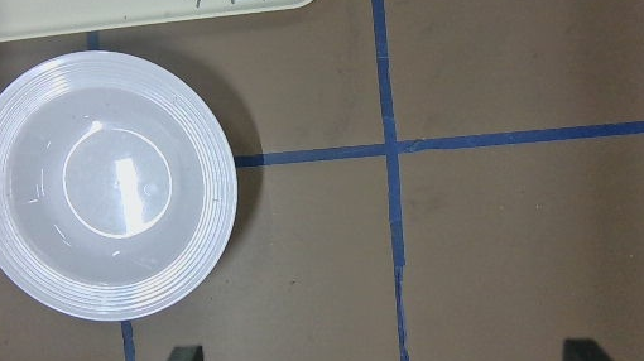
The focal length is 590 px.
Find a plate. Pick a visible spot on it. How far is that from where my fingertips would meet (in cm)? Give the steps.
Where the fingertips would meet: at (379, 355), depth ~ 16.0 cm
Plate: at (104, 188), depth ~ 50.6 cm
Ahead = object depth - fingertip depth = 50.6 - 16.0 = 34.6 cm
Right of the fingertips ~ -21.2 cm
Down from the fingertips ~ -1.9 cm
Distance = sqrt(ahead**2 + right**2 + down**2) = sqrt(34.6**2 + (-21.2)**2 + (-1.9)**2) = 40.6 cm
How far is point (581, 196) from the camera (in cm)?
49.1
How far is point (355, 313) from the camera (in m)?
0.510
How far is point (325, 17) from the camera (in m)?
0.489
